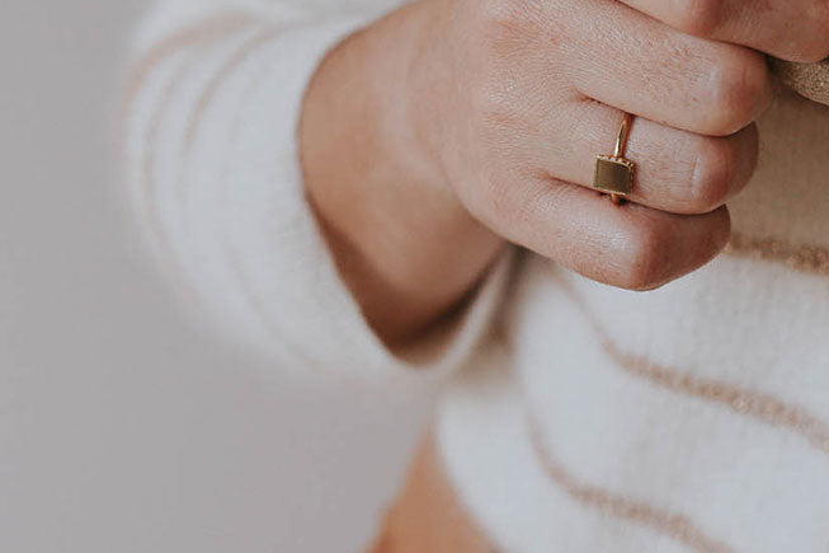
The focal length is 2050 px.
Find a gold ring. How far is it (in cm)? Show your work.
Position in the image: (615, 168)
Edges: (610, 198), (626, 112)
Span in the image = √((626 - 610)² + (198 - 112)²) = 87 px
True span ≈ 2.0 cm
Distance = focal length × true span / span in the image = 2050 × 2.0 / 87 = 47.1 cm
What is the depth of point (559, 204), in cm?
49.2
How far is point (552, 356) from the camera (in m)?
0.642
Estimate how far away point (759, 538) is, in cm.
59.2
